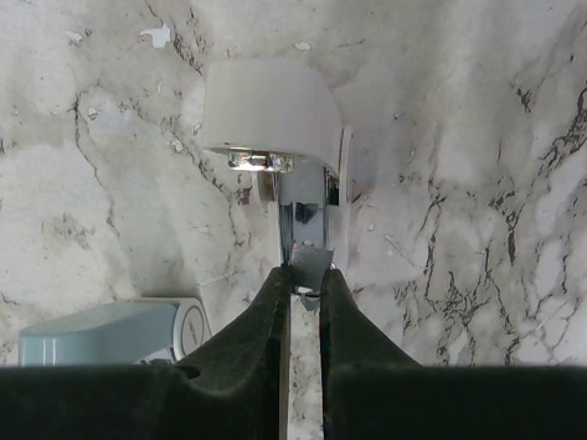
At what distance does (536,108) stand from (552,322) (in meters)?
0.085

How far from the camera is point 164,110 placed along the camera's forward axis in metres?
0.162

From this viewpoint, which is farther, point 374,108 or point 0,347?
point 0,347

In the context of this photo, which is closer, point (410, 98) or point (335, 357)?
point (335, 357)

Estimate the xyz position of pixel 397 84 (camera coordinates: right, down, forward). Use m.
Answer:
(0.031, -0.041, 0.143)

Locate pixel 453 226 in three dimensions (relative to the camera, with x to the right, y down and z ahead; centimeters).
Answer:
(5.5, 0.2, 16.4)

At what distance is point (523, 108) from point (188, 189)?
0.114 metres

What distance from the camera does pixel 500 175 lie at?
0.497 feet

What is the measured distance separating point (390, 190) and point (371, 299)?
1.86 inches

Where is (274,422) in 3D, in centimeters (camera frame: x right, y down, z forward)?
(-0.3, 3.8, 9.2)

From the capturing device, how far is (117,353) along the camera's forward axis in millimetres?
148

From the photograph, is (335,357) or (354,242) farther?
(354,242)

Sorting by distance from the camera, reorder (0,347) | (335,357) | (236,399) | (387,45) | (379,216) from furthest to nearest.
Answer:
(0,347) > (379,216) > (387,45) > (335,357) > (236,399)

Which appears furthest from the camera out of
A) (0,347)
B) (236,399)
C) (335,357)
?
(0,347)

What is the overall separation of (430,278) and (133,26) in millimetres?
130

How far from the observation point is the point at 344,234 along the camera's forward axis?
0.567 feet

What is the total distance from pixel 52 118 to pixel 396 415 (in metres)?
0.173

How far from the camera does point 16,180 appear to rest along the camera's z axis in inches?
7.40

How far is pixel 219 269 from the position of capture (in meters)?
0.192

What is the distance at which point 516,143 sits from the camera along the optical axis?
0.476 feet

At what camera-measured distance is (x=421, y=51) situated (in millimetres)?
137

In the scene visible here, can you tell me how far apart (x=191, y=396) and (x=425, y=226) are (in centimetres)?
13.5

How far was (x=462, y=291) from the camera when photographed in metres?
0.176
